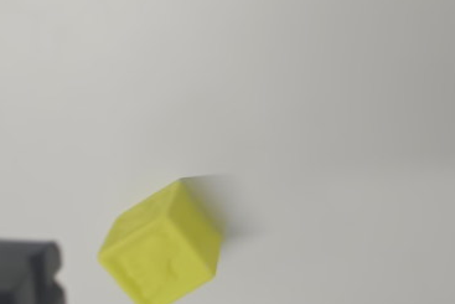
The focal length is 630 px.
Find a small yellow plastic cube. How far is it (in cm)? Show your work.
Pixel: (160, 248)
Opposite edges: (115, 280), (212, 215)
Apparent size = √((212 - 115)² + (280 - 215)²) = 117 px
Real size ≈ 7.8 cm
Depth = focal length × real size / apparent size = 630 × 7.8 / 117 = 42.0 cm
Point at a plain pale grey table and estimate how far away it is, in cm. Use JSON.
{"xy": [404, 44], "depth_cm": 42.0}
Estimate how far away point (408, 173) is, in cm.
44.5
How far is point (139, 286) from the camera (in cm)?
40.5
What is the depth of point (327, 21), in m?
0.414
